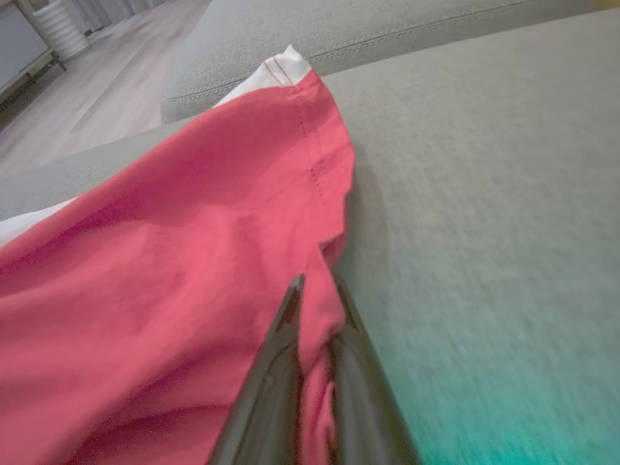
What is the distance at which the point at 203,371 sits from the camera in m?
0.096

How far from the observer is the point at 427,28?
0.348 meters

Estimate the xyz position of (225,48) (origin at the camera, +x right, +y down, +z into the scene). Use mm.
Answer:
(-107, -231, 417)

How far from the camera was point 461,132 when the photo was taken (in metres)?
0.142

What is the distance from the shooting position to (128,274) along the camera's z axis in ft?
0.406

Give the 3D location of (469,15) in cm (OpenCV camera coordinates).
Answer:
(16.7, -22.6, 34.0)

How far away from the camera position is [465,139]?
0.452 feet

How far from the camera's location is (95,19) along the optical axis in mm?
3107

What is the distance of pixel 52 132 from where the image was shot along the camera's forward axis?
5.113 ft

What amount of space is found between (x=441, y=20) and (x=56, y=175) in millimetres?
392

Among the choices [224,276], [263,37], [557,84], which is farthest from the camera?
[263,37]

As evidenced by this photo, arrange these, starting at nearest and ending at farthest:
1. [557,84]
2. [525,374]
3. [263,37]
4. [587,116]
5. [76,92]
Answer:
[525,374]
[587,116]
[557,84]
[263,37]
[76,92]

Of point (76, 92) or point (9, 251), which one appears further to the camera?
point (76, 92)

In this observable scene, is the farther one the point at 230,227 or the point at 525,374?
the point at 230,227

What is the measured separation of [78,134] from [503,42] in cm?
172.5

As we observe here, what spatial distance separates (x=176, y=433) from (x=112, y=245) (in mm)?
85

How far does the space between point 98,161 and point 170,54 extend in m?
1.923

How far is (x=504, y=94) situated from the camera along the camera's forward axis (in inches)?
6.09

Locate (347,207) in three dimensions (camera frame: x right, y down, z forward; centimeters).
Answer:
(1.5, -1.0, 12.8)

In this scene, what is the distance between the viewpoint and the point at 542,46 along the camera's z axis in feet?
0.592

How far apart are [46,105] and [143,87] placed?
2.822 ft

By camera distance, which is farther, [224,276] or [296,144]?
[296,144]

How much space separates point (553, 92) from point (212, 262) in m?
0.169
